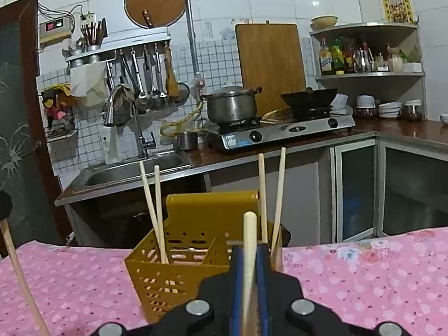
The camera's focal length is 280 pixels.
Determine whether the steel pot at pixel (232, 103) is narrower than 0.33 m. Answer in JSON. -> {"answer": true}
